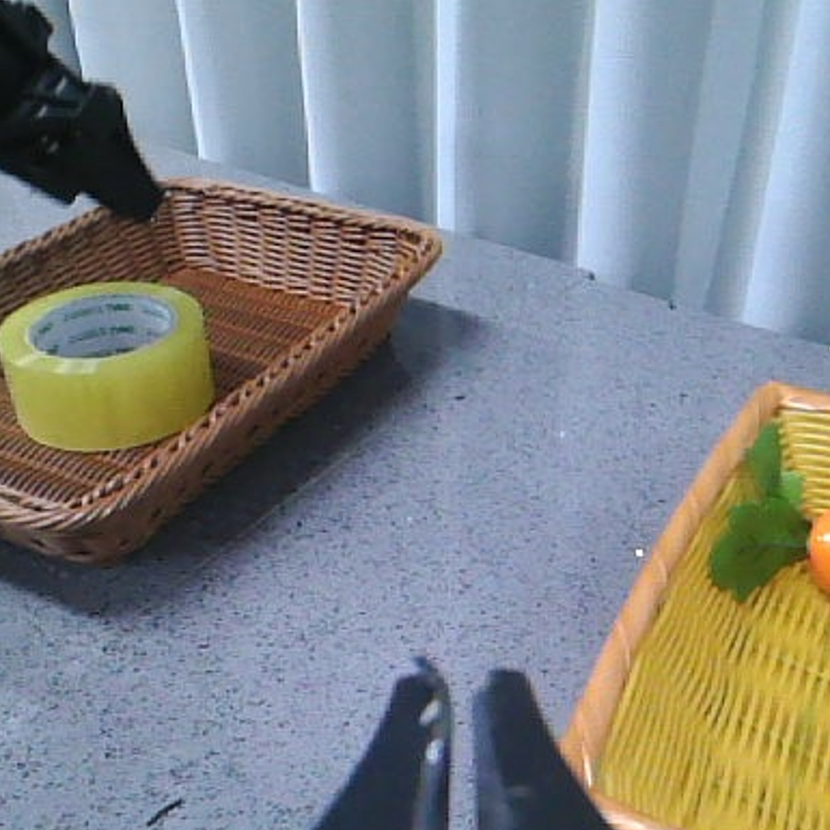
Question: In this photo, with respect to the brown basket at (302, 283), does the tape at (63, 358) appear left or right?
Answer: left

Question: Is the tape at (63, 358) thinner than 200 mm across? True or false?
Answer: true

